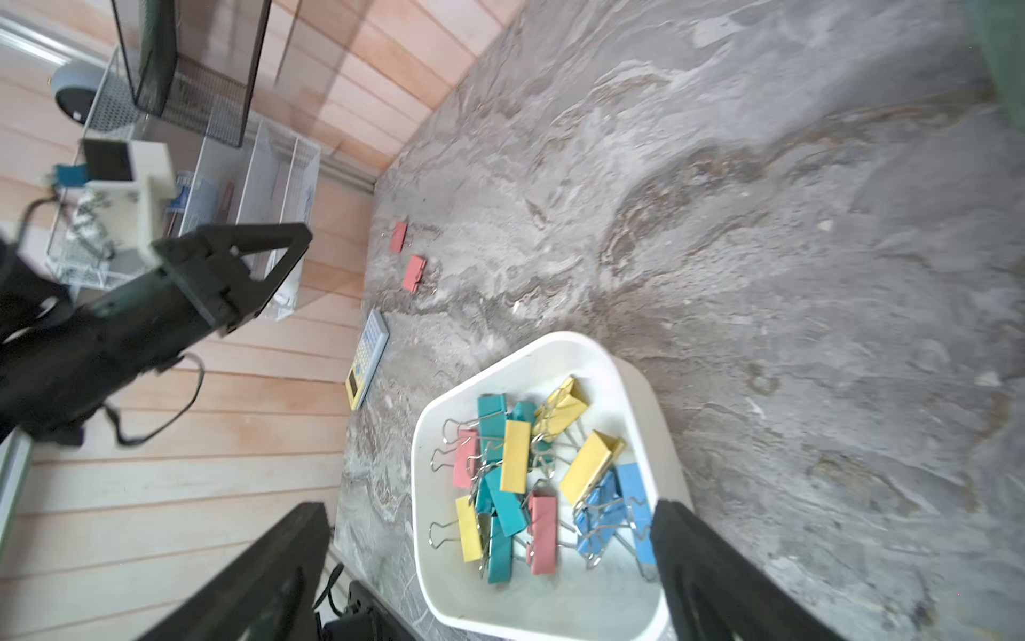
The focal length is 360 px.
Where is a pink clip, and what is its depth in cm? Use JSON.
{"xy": [542, 506], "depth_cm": 28.7}
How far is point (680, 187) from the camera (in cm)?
26.1
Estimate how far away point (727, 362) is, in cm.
22.0
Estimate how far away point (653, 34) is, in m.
0.302
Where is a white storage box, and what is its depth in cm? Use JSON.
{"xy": [571, 604], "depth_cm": 26.7}
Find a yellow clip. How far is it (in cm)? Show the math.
Pixel: (599, 450)
Edge pixels: (565, 495), (610, 436)
Span in pixels = sqrt((610 - 565)**2 + (495 - 436)**2) = 74 px
Physical span ~ 5.4 cm
Depth = focal length * physical span / span in pixels = 360 * 5.4 / 74 = 26.3 cm
